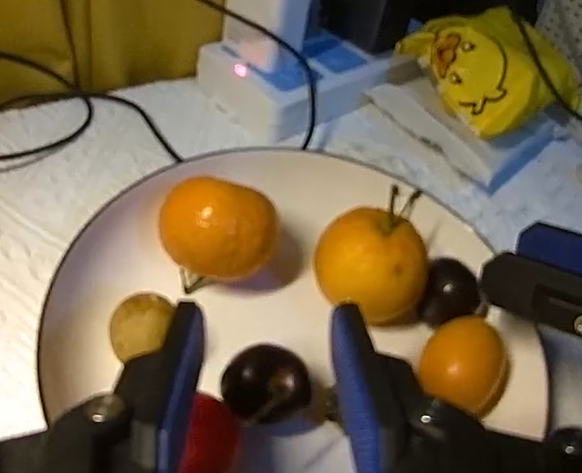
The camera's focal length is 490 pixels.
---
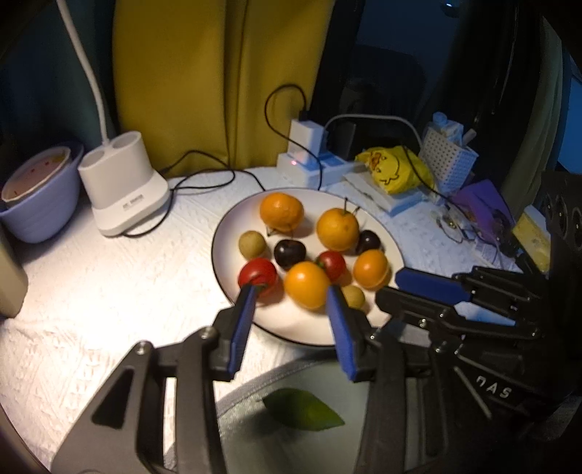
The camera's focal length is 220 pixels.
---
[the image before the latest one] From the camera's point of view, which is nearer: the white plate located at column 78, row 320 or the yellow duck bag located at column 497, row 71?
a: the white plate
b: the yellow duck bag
a: the white plate
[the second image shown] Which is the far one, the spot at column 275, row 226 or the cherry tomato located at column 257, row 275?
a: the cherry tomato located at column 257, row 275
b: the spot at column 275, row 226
b: the spot at column 275, row 226
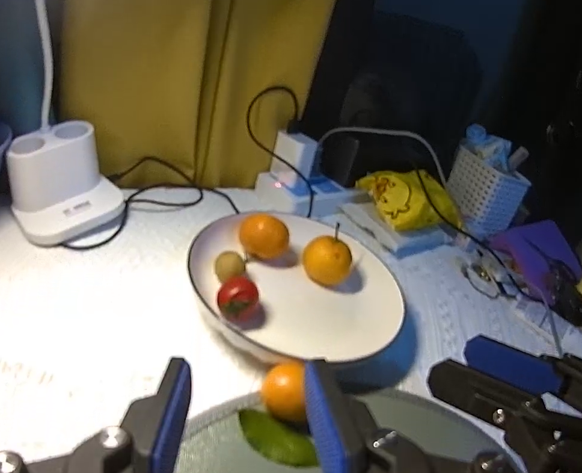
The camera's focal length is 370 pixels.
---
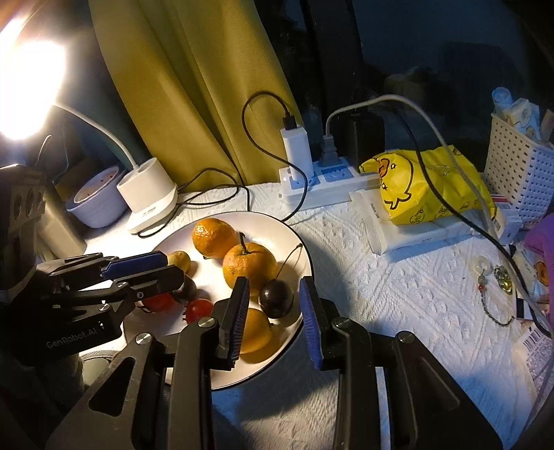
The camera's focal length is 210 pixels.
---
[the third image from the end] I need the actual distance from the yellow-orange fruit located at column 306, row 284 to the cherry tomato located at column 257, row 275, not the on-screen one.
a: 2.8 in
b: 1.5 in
b: 1.5 in
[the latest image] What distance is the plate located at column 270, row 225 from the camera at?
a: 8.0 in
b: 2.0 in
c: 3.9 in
a: 8.0 in
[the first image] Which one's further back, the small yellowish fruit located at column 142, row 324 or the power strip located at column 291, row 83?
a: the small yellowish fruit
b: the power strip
b: the power strip
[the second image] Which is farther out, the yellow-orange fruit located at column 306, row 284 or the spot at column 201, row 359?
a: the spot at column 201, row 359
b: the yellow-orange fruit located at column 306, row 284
b: the yellow-orange fruit located at column 306, row 284
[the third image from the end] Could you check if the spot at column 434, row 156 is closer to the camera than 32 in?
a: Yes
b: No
a: Yes
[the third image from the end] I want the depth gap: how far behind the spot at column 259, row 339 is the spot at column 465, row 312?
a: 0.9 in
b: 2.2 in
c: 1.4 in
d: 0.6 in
c: 1.4 in
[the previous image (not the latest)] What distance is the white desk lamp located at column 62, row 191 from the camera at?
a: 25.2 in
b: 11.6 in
b: 11.6 in
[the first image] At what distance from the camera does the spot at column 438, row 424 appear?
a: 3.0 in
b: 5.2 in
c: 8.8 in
a: 3.0 in
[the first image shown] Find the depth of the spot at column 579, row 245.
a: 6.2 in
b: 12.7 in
a: 6.2 in
